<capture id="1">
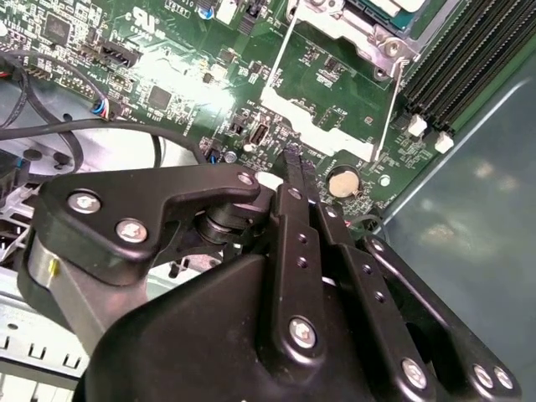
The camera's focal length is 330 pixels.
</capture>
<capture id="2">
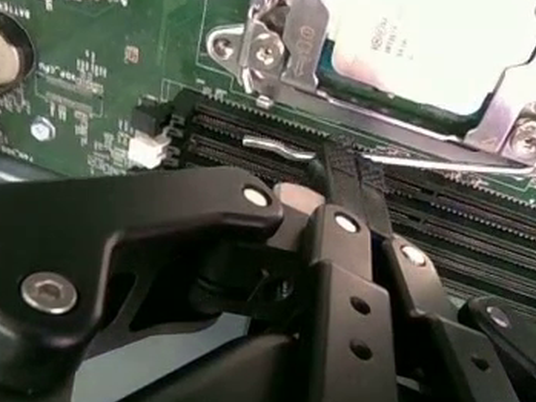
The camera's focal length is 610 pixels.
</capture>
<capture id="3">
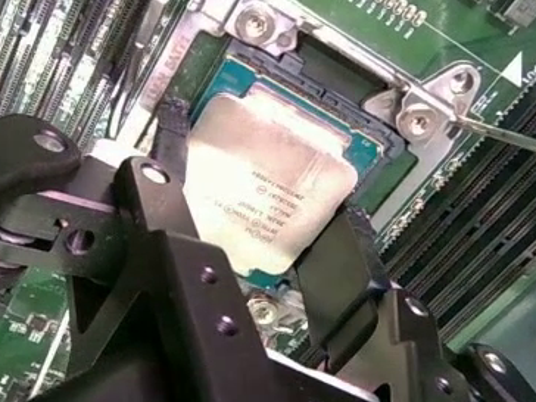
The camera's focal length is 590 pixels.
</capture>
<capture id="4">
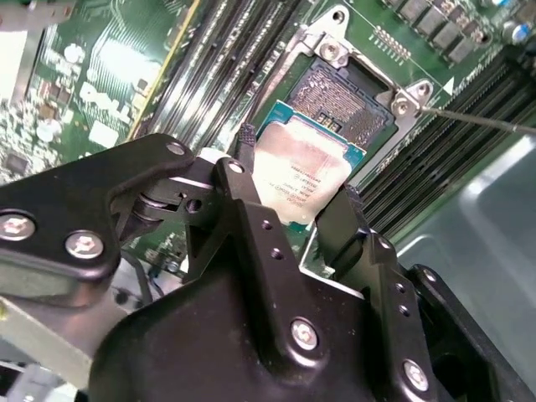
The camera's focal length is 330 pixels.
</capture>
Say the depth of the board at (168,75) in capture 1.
18.2 cm
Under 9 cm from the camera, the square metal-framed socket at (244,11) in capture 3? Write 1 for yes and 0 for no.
0
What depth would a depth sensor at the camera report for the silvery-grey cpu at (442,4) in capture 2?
13.5 cm
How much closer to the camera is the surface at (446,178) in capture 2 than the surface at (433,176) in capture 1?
3.8 cm
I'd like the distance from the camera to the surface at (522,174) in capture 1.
15.3 cm
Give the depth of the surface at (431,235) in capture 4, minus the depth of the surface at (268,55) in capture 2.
4.4 cm
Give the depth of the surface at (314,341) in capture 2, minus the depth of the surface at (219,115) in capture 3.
-5.5 cm
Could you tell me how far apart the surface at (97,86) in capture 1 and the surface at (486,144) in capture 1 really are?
21.7 cm
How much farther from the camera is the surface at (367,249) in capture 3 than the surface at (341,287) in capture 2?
4.1 cm
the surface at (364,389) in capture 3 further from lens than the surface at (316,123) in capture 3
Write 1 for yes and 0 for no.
0
